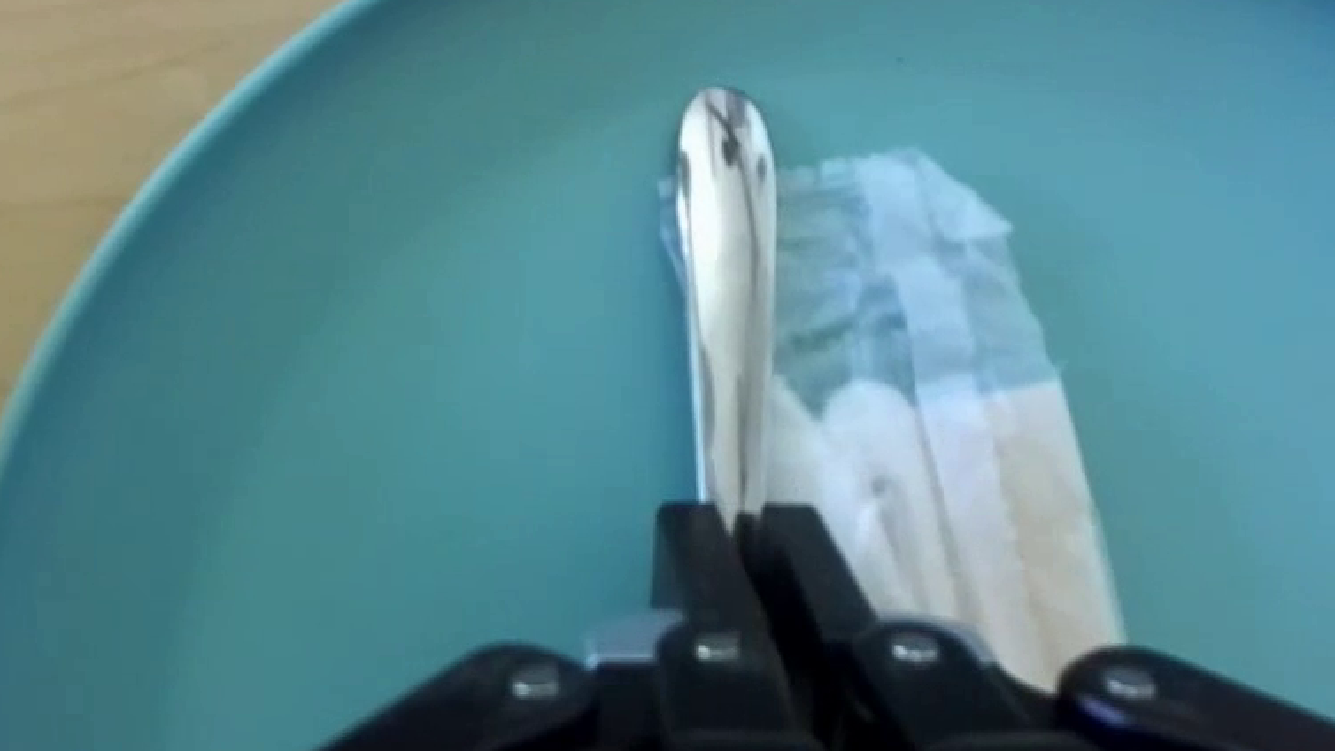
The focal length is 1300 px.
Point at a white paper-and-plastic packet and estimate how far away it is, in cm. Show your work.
Position in the image: (919, 415)
Edge pixels: (768, 468), (1063, 391)
Span in pixels = sqrt((1063 - 768)**2 + (468 - 391)**2) = 305 px
Actual span ~ 4.3 cm
Depth = focal length * actual span / span in pixels = 1300 * 4.3 / 305 = 18.3 cm
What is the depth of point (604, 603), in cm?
18.3
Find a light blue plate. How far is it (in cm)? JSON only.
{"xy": [337, 464], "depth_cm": 17.9}
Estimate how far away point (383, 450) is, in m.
0.180
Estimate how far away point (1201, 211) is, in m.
0.199
